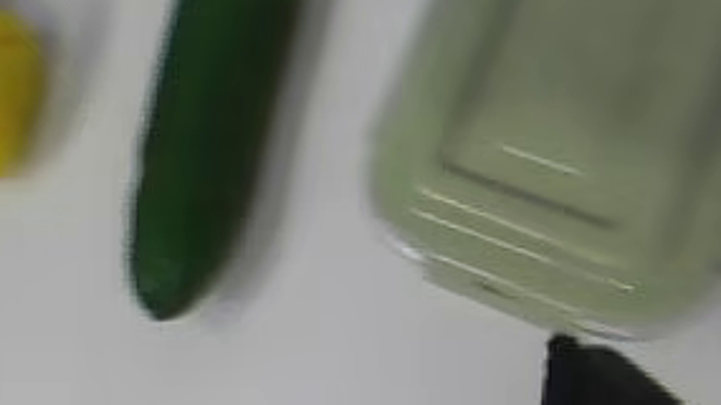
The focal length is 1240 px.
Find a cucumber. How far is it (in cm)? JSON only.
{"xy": [218, 77], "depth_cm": 41.9}
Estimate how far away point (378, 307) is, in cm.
40.8
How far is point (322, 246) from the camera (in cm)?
42.3
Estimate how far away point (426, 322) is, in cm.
40.1
